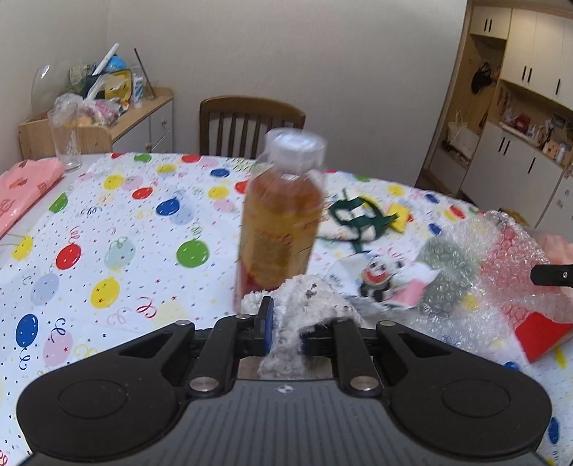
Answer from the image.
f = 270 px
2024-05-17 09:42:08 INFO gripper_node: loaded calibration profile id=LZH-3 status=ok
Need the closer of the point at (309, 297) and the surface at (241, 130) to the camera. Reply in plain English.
Of the point at (309, 297) and the surface at (241, 130), the shallower in depth is the point at (309, 297).
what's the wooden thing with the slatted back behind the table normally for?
It's a chair, used for sitting on.
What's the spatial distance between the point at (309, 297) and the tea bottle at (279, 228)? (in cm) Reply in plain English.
Straight-line distance, the point at (309, 297) to the tea bottle at (279, 228): 9.0 centimetres.
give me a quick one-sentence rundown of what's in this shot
A black gripper reaches over a table with a colorful dotted cloth, holding crumpled whitish material near a bottle of amber liquid, with more plastic packaging, a wooden chair and cabinets behind.
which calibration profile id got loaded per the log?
The loaded calibration profile id is LZH-3.
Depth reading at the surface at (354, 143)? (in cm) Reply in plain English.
The estimated depth of the surface at (354, 143) from the camera is 126.5 centimetres.
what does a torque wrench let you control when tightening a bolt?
the tightening torque applied
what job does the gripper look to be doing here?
handling crumpled whitish material
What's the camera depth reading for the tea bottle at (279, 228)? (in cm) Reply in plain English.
The camera sees the tea bottle at (279, 228) at a depth of 20.4 centimetres.
